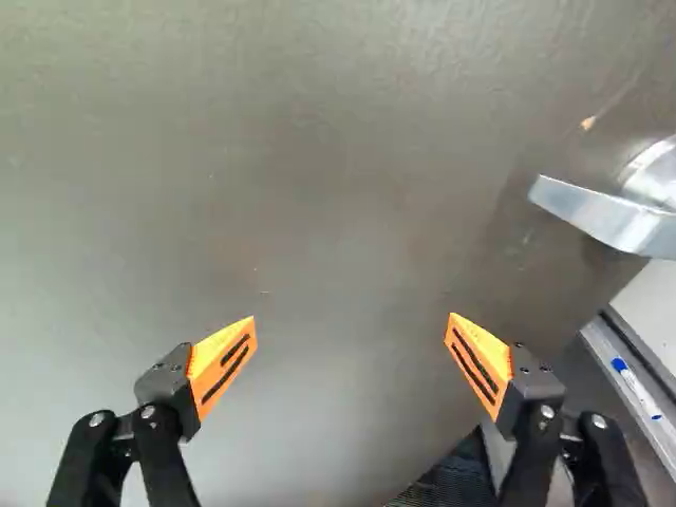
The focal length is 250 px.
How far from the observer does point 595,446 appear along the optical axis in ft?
0.299

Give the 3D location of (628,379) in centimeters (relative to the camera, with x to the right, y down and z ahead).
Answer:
(54.3, 22.4, 46.8)

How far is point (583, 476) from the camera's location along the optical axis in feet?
0.312

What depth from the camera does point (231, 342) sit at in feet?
0.491

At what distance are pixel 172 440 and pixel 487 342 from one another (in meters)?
0.154

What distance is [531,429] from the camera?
9.6cm

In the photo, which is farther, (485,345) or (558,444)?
(485,345)

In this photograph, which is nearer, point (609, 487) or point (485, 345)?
point (609, 487)

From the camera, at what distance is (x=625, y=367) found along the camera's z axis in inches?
19.13

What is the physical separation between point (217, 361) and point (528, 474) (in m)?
0.142

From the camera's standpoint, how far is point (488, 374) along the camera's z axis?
131 mm

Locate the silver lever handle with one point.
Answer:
(607, 217)

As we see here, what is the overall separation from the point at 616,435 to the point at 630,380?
59.9cm

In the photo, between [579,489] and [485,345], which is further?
[485,345]

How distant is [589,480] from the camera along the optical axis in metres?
0.092

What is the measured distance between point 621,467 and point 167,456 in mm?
158

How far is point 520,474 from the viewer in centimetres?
8.2

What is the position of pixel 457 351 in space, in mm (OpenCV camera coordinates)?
(73, 58, 167)
